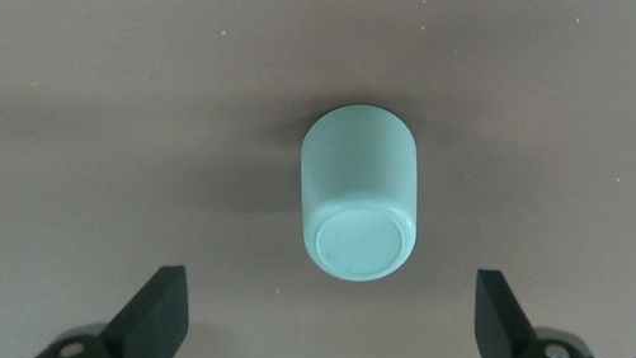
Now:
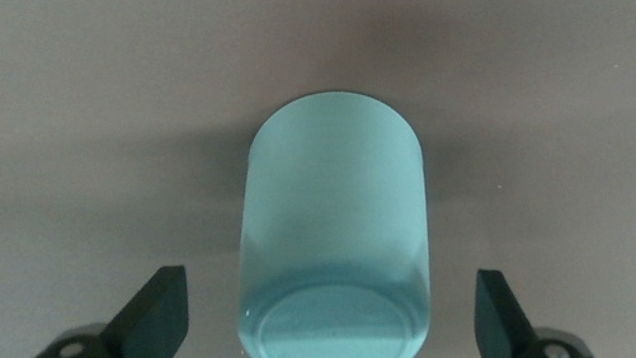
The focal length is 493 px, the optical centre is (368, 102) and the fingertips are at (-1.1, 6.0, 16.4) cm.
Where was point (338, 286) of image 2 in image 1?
[365, 209]
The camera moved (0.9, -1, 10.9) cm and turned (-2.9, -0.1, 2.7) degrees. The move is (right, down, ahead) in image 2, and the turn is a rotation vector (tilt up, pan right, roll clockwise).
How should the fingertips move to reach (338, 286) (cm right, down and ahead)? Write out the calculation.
In image 1: (365, 209)
Lens distortion: small
With the camera's turn undone = (365, 209) rotated by (2.9, 0.1, -2.7) degrees = (370, 183)
Parallax in y = 183 - 286 = -103 px
Pixels from centre = 183 - 102 = 81 px
Depth = (focal length × move down - pixels from centre × move ahead) / parallax = (493 × (-1) - 81 × 10.9) / (-103) = (-493 - 882.9) / (-103) = -1375.9 / (-103) = 13.4 cm
Right of the camera = (x - centre x) × depth / focal length = (338 - 368) × 13.4 / 493 = -0.8 cm
Down from the camera = (y - centre y) × depth / focal length = (286 - 102) × 13.4 / 493 = 5.0 cm
From the fingertips = (right, down, depth) - fingertips = (-0.8, 5.0, 13.4) - (-1.1, 6.0, 16.4) = (0.3, -1.0, -3.0) cm
Between the fingers? maybe
